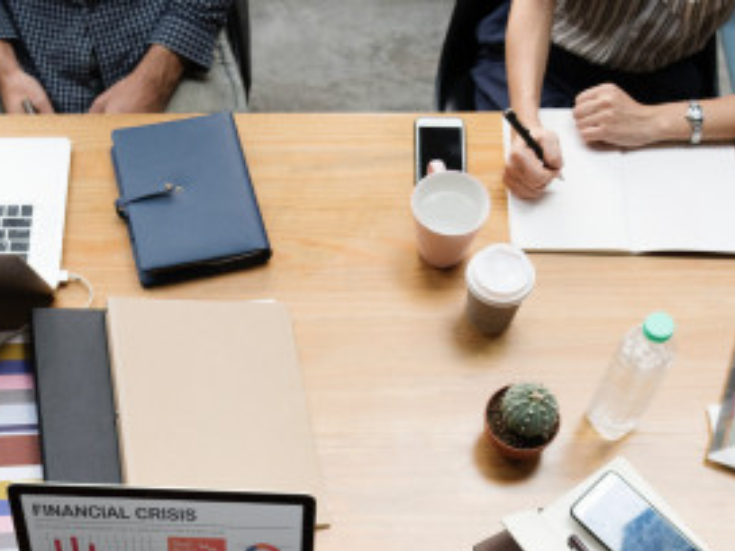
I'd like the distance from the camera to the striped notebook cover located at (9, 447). Around 167.6 centimetres.
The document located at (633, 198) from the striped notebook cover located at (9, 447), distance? ~83.5 centimetres
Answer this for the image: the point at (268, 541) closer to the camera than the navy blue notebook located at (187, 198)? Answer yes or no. yes
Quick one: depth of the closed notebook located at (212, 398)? The depth is 168.5 centimetres.
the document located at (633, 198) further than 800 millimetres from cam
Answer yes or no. yes
